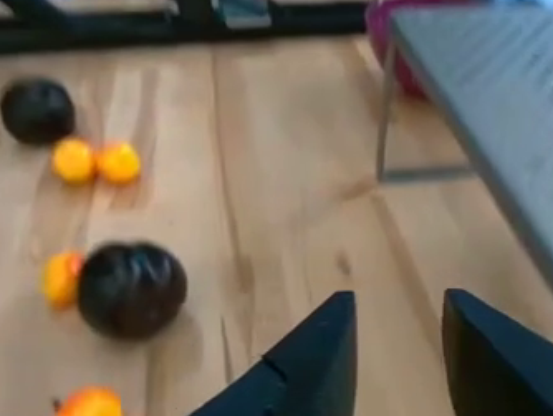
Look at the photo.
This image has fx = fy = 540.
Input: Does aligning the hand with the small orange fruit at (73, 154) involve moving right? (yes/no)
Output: no
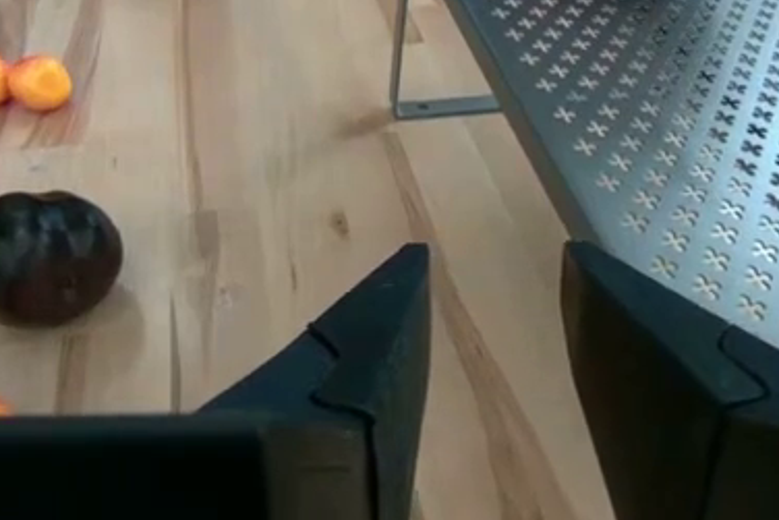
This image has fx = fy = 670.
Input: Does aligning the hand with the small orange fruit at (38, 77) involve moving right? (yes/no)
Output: no
